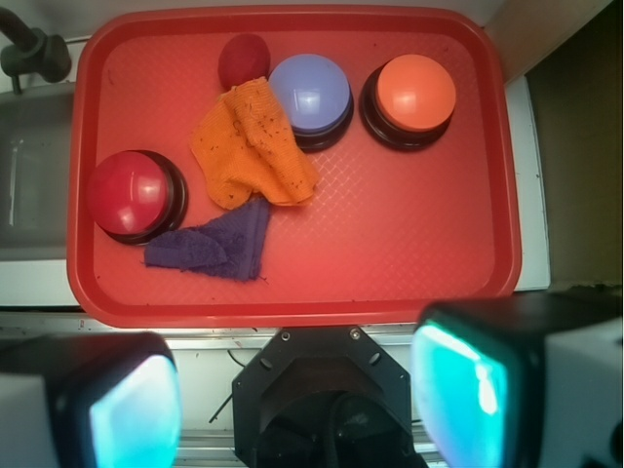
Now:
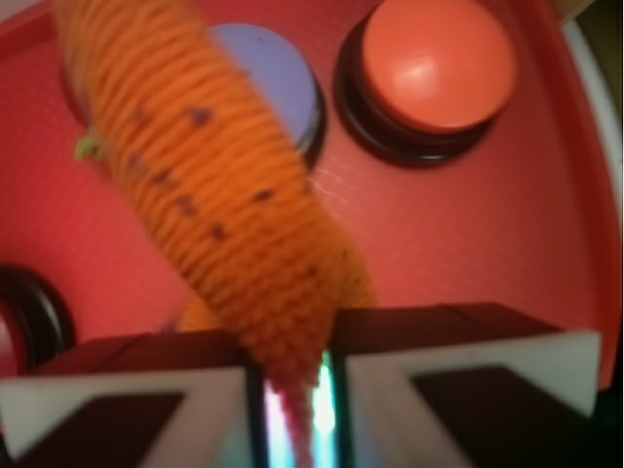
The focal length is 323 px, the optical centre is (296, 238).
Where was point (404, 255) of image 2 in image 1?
[382, 198]
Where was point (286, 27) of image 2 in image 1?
[344, 60]
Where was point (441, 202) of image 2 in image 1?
[409, 174]
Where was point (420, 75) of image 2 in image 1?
[407, 100]
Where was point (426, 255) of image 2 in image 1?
[395, 201]
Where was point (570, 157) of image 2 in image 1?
[493, 165]
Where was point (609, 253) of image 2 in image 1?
[506, 223]
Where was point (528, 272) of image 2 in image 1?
[453, 224]
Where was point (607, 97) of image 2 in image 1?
[534, 136]
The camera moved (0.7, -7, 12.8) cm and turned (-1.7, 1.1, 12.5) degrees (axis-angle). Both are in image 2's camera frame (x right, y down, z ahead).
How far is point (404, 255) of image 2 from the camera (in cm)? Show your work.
In image 1: (382, 198)
Lens distortion: small
Corrected for the turn = (382, 198) rotated by (1.7, -1.1, -12.5) degrees = (364, 171)
Shift in y = 171 - 255 = -84 px
Pixels from centre = 171 - 238 = -67 px
Depth = (focal length * move down - pixels from centre * move ahead) / shift = (323 * (-7) - (-67) * 12.8) / (-84) = (-2261 - (-857.6)) / (-84) = -1403.4 / (-84) = 16.7 cm
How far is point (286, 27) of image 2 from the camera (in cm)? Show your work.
In image 1: (344, 60)
Lens distortion: too large to triangulate
Depth ≈ 17.1 cm
